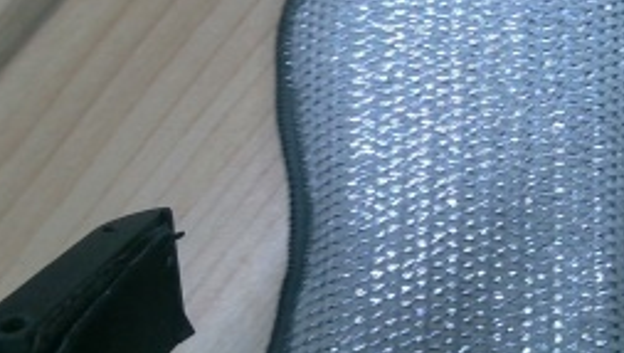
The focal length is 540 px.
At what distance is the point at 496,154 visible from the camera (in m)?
0.13

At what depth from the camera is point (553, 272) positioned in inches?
4.81

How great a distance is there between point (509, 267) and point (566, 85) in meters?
0.05

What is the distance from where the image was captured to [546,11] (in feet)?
0.44

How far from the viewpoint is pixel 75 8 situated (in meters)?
0.17

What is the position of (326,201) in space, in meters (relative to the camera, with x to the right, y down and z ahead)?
(0.004, 0.006, 0.134)

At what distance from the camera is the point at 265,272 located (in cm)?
14.8

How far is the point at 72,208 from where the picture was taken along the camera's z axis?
0.525 feet

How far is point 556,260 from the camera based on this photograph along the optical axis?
123mm

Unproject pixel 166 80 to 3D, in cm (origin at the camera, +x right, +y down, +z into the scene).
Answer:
(-4.1, -2.7, 16.0)

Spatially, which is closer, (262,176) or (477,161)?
(477,161)

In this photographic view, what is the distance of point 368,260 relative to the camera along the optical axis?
0.13 metres

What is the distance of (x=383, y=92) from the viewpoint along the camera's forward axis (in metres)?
0.14

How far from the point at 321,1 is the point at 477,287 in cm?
8.3

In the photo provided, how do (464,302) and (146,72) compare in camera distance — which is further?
(146,72)

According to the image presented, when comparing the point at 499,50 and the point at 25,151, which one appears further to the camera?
the point at 25,151

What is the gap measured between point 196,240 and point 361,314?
2.06 inches

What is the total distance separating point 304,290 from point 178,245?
4.1cm

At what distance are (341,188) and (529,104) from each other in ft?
0.17

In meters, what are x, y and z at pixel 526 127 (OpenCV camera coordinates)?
(0.053, -0.012, 0.129)

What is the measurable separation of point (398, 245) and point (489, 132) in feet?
0.12
